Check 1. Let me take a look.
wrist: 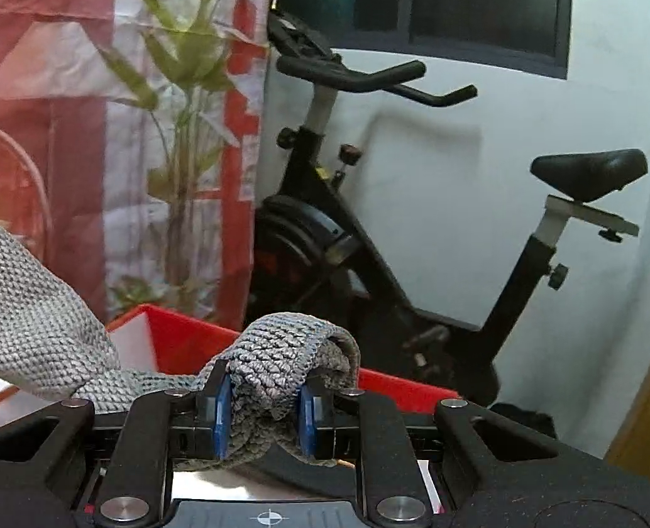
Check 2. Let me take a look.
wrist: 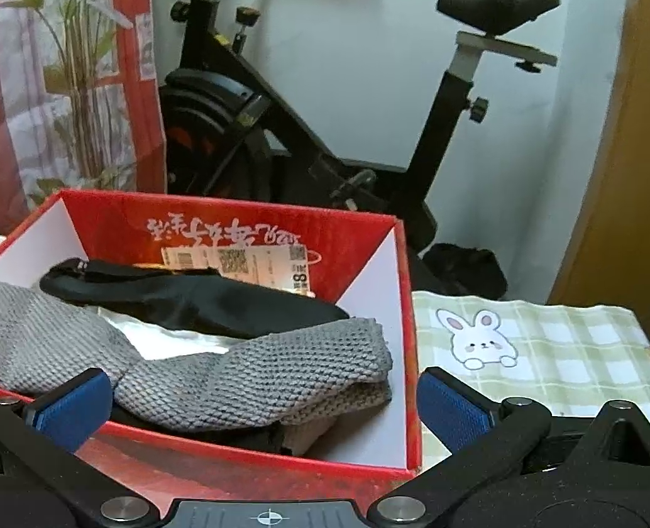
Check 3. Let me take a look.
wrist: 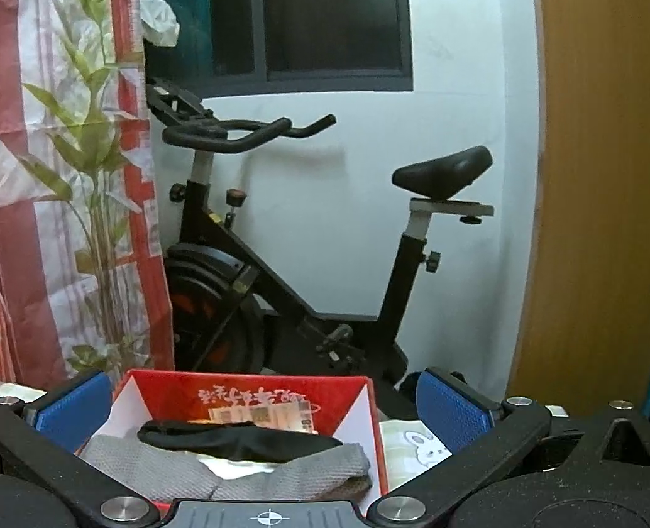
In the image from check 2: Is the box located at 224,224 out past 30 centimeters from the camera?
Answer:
Yes
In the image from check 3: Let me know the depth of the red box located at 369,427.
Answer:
Roughly 48.4 centimeters from the viewpoint.
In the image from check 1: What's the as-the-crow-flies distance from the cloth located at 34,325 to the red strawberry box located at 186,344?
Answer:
Best guess: 24.4 centimeters.
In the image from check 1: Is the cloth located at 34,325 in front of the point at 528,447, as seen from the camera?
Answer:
No
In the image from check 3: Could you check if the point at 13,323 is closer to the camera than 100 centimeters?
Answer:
Yes
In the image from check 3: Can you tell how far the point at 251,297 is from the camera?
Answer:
Approximately 129.3 centimeters.
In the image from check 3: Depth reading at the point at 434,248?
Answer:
Looks like 140.7 centimeters.
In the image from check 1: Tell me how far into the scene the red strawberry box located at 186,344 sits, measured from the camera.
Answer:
I'd say 42.8 centimeters.
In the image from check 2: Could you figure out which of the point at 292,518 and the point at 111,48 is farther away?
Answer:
I'd go with the point at 111,48.
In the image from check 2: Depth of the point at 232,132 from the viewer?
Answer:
The point at 232,132 sits about 104.6 centimeters away.
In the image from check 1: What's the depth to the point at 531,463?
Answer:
It's about 6.6 centimeters away.
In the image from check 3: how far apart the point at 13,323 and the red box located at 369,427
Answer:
It's about 67.3 centimeters.
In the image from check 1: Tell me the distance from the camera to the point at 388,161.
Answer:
Around 130.1 centimeters.
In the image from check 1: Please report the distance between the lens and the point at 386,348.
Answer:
Around 114.2 centimeters.
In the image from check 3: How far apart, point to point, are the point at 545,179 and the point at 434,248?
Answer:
Around 71.2 centimeters, point to point.
